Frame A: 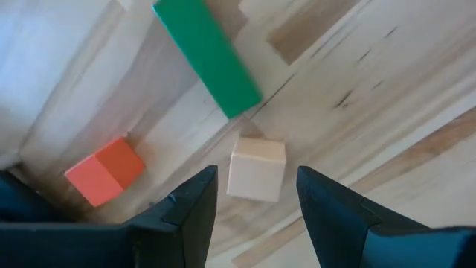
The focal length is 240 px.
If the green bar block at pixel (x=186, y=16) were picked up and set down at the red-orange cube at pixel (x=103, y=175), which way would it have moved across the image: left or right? left
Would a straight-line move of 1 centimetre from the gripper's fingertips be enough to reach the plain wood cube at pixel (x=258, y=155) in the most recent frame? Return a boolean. false
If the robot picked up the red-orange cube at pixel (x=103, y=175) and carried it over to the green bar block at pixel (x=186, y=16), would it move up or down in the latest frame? up
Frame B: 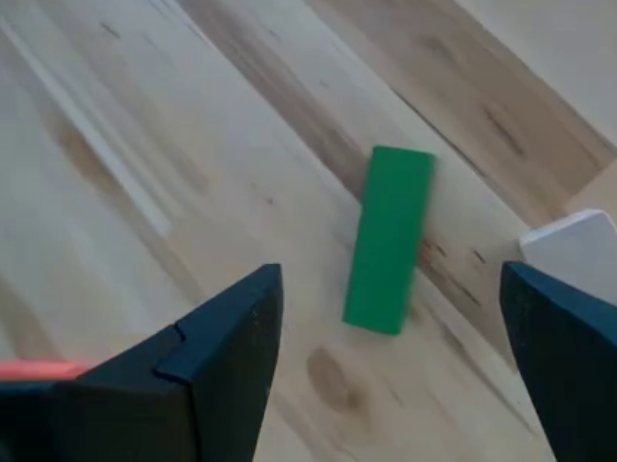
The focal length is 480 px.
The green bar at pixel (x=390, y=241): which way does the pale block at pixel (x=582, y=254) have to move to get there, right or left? left
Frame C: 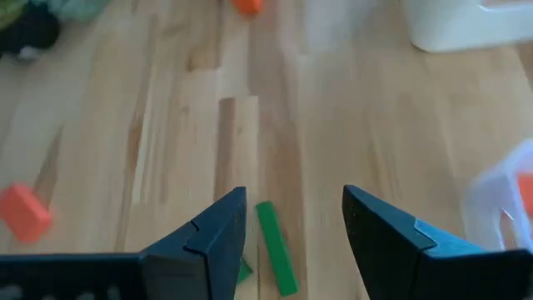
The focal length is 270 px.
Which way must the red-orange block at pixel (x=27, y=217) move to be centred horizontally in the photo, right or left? right
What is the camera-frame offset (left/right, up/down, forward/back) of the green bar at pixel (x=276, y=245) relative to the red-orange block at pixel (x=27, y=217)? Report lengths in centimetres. right: 25.3 centimetres; down: 1.5 centimetres; back: 3.7 centimetres
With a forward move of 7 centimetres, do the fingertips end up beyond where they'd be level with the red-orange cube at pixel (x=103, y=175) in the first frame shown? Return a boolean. true
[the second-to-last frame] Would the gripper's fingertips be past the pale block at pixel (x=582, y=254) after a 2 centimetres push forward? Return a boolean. false
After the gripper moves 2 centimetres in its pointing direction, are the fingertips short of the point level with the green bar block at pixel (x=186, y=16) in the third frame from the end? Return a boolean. true
